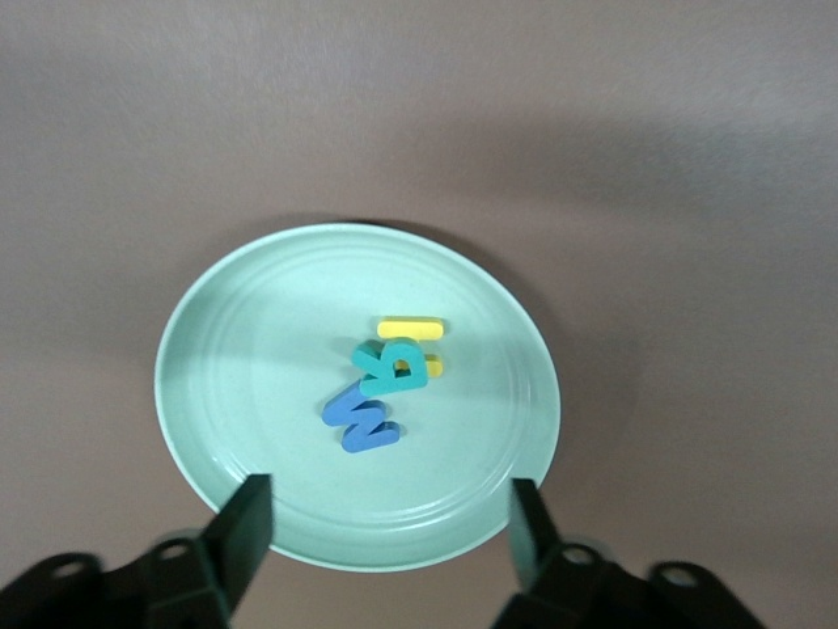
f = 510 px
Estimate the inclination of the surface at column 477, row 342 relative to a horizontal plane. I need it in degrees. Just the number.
12
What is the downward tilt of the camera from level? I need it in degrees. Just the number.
68
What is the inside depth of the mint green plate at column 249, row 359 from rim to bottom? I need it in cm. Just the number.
2.0
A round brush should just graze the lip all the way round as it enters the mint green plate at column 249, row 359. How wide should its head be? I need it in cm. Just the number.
19.2
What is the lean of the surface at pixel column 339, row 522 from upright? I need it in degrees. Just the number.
68
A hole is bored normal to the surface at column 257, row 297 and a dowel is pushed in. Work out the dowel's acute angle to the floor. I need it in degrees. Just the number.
74
